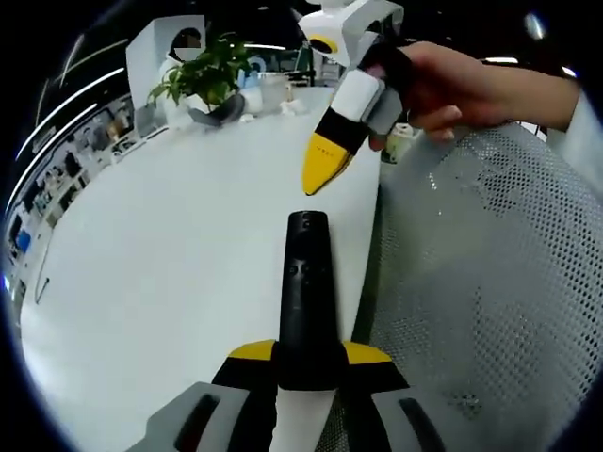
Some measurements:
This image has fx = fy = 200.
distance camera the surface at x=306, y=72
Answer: Estimated at 116.8 cm.
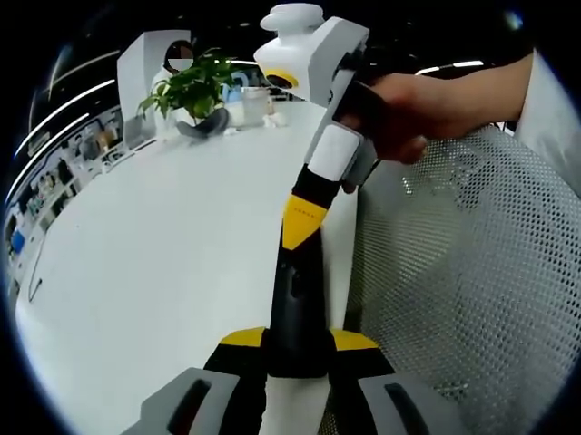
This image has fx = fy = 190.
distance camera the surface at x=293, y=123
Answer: Estimated at 55.6 cm.
